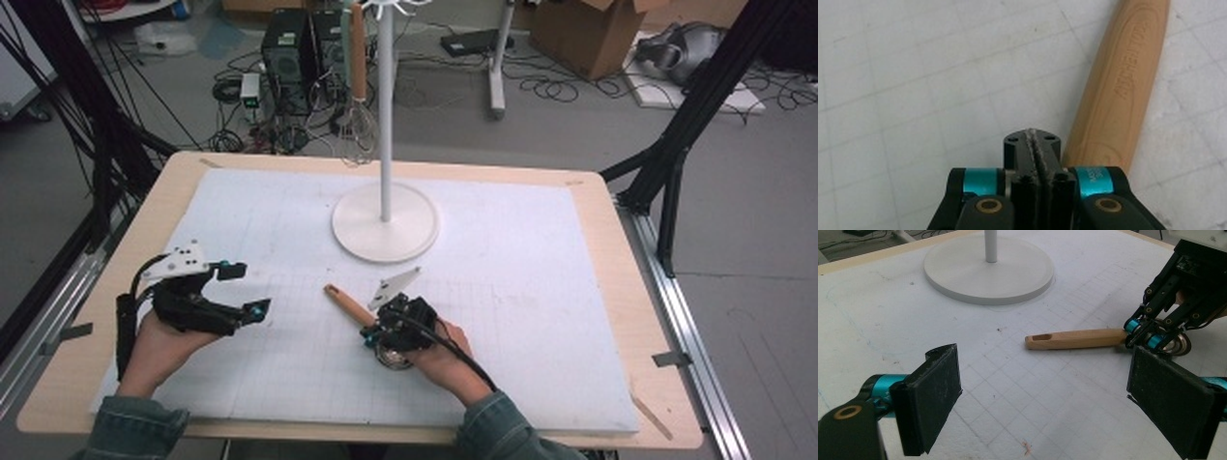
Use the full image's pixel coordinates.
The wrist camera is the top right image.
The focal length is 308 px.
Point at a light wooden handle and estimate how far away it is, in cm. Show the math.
Pixel: (1122, 82)
Endpoints: (1095, 64), (1152, 80)
Span in pixels = sqrt((1152 - 1095)**2 + (80 - 64)**2) = 59 px
Real span ~ 2.1 cm
Distance from the camera = focal length * real span / span in pixels = 308 * 2.1 / 59 = 11.0 cm
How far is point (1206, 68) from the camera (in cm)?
12.7
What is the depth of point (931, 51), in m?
0.15
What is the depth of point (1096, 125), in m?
0.10
